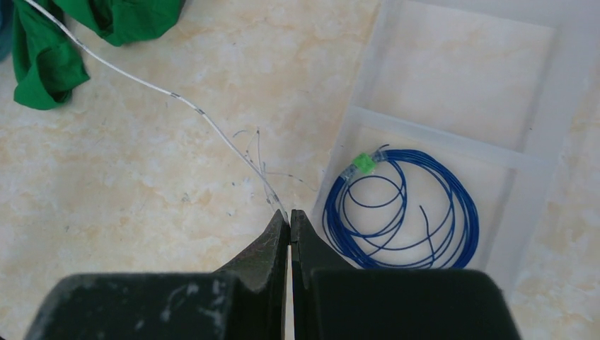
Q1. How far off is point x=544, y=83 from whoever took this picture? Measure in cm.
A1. 29.1 centimeters.

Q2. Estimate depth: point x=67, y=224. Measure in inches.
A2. 15.3 inches.

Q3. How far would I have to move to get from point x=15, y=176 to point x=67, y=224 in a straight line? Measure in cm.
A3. 11.0 centimeters.

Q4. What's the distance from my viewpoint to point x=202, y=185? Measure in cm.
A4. 35.6 centimeters.

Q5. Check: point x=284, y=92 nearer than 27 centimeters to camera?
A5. No.

